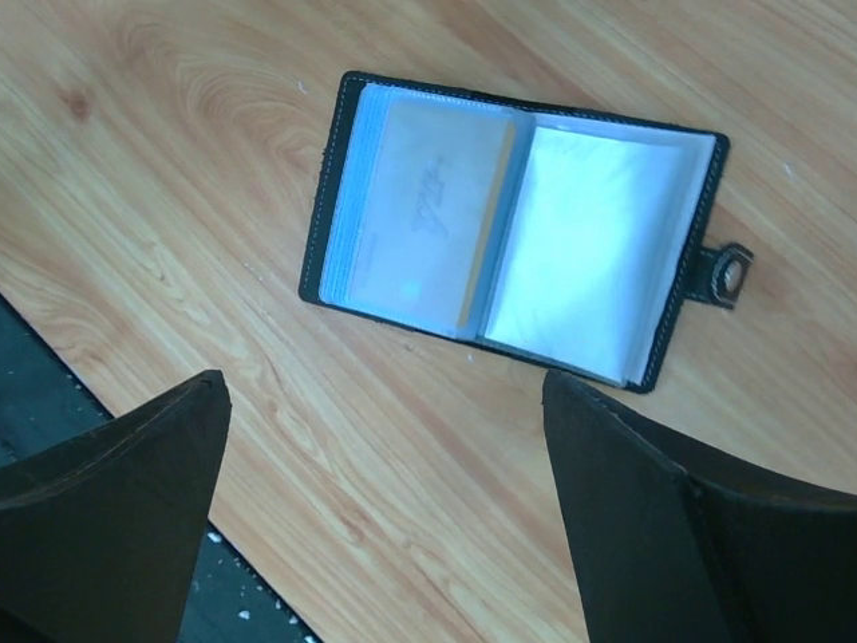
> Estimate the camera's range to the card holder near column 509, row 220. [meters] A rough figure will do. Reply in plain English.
The camera sees the card holder near column 509, row 220 at a depth of 0.23 meters.
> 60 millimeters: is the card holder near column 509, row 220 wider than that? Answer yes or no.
Yes.
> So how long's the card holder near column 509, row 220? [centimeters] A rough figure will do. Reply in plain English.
Physically, the card holder near column 509, row 220 is about 17 centimeters in length.
